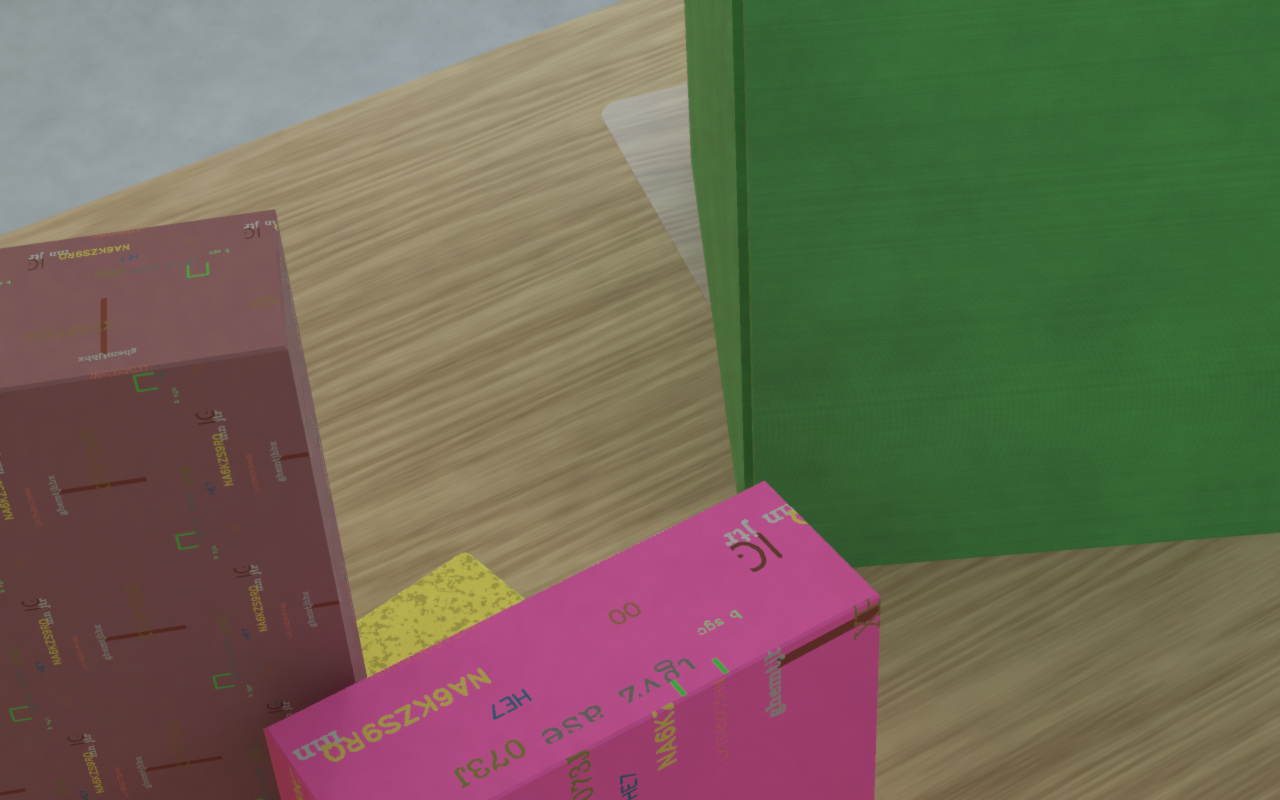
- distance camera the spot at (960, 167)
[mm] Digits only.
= 778
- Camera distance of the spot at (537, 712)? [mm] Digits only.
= 606
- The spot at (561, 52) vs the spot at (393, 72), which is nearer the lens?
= spot at (561, 52)
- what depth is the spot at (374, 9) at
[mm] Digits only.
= 2408
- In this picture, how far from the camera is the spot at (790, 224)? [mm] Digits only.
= 790
